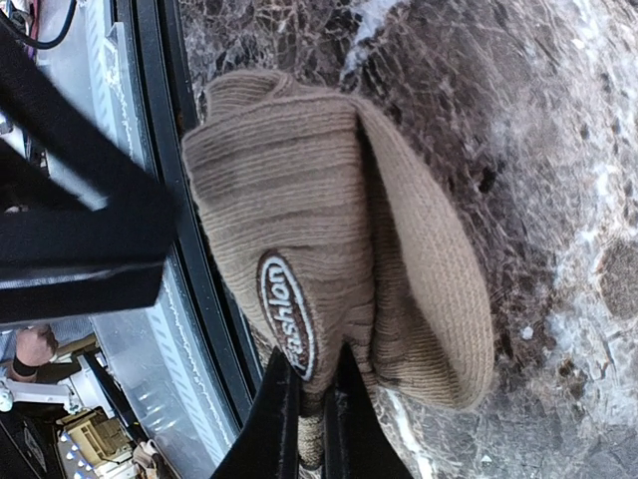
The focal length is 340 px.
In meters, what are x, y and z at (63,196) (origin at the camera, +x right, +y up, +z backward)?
(-0.073, 0.013, -0.083)

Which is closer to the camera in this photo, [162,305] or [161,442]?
[162,305]

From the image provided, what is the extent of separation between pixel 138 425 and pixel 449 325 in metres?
0.731

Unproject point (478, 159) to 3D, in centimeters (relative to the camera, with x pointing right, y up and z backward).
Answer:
(3.4, 1.6, -6.2)

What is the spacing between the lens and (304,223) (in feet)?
0.202

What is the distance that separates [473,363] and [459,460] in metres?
0.052

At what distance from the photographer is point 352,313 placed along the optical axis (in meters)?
0.068

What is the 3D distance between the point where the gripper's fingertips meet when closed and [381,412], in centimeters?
4.1

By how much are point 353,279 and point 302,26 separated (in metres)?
0.067

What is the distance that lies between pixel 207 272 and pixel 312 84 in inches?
3.84

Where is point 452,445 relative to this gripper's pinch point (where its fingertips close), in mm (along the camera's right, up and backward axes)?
(43, -33, -5)

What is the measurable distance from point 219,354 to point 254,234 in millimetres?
125

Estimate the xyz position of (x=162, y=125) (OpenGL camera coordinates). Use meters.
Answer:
(-0.066, 0.052, -0.139)

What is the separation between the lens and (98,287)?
7.8cm

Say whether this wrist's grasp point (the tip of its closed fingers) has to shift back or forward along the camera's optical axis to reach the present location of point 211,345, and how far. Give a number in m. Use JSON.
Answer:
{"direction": "forward", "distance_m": 0.095}

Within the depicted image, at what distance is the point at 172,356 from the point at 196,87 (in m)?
0.179

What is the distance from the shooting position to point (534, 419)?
0.216 feet

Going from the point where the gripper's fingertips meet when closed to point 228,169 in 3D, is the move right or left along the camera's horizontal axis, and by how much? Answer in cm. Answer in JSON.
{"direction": "left", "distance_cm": 1.7}

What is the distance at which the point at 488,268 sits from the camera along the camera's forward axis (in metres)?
0.067

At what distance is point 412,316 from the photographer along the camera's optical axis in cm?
7.0

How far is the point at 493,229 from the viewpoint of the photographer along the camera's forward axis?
0.209 ft

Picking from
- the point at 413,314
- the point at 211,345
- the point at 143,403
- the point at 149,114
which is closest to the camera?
the point at 413,314

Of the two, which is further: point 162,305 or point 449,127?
point 162,305

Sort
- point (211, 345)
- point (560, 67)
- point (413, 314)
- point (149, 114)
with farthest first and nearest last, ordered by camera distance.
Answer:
point (211, 345)
point (149, 114)
point (413, 314)
point (560, 67)

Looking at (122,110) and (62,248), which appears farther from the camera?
(122,110)

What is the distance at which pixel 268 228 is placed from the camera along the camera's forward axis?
0.063 metres

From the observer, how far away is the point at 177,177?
0.142 m
